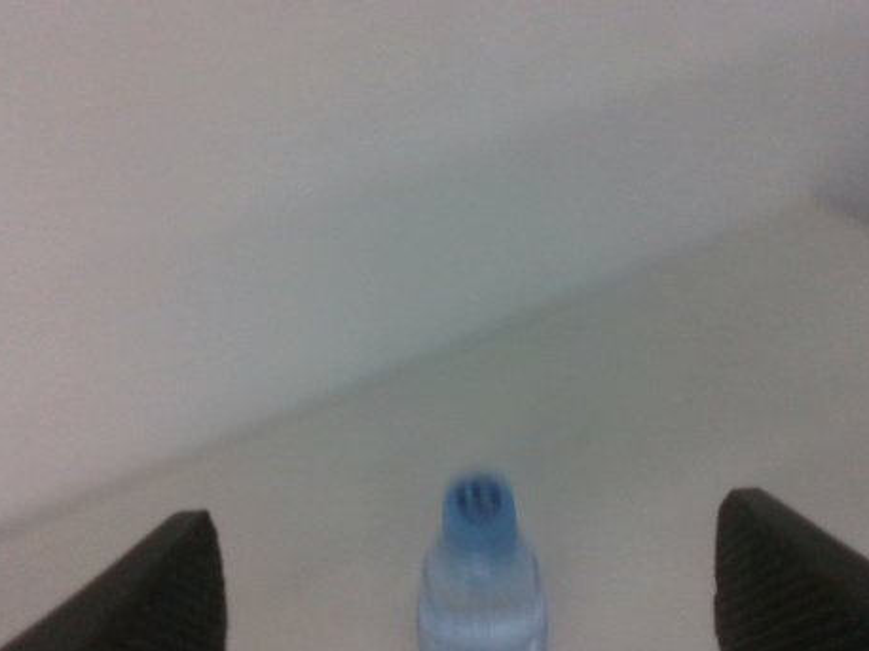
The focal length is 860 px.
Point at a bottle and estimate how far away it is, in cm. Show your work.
Pixel: (480, 610)
Opposite edges: (422, 577), (537, 577)
Size in the image = 537 - 422 = 115 px
Physical size ≈ 5.3 cm
Distance = focal length × physical size / size in the image = 860 × 5.3 / 115 = 39.6 cm
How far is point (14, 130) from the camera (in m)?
0.45
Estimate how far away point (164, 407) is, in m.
0.58
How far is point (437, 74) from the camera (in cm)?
54.7
